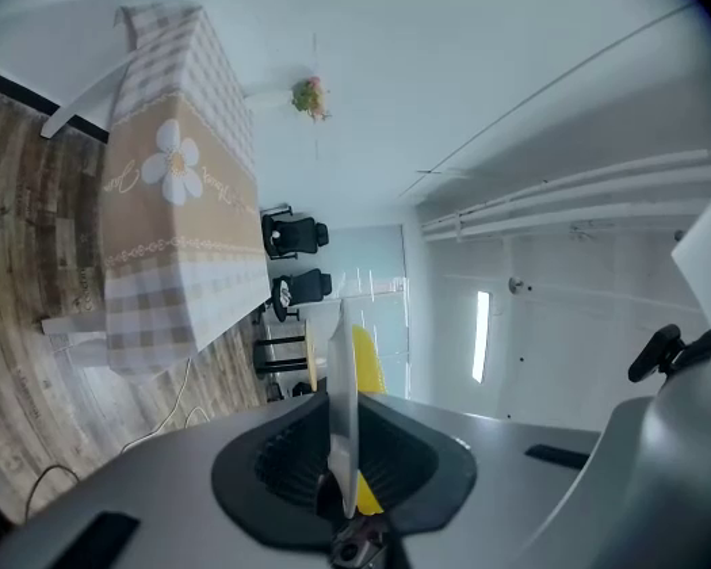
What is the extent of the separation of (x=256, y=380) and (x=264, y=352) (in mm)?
517

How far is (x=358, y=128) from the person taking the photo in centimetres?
107.2

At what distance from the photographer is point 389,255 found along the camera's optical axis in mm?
3256

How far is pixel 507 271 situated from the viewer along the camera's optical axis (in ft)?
8.556

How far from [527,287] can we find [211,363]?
3608 millimetres

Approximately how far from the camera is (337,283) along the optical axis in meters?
3.113

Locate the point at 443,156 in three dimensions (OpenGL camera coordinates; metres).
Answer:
(0.761, 1.089, -1.545)

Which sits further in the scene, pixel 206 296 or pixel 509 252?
pixel 509 252

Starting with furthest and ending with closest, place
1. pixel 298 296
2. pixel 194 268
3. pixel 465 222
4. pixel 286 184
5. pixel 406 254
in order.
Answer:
pixel 406 254 → pixel 298 296 → pixel 465 222 → pixel 286 184 → pixel 194 268

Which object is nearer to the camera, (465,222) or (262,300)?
(262,300)

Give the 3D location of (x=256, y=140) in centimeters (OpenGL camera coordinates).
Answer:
(-56.3, 86.3, -99.0)

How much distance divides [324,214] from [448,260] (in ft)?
7.265

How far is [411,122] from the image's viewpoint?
1.055 m

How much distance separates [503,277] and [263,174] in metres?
3.221

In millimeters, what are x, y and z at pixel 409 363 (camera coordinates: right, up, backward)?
(986, -1410, -3484)

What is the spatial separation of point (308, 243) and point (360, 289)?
1.077 m

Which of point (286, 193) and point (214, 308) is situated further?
point (286, 193)

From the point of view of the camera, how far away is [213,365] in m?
1.364

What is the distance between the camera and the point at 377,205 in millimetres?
2973

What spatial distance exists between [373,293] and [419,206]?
163.6 centimetres

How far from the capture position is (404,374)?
3492mm

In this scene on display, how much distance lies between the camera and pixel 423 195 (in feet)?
8.968

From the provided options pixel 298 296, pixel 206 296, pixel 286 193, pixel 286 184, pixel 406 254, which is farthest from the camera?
pixel 406 254
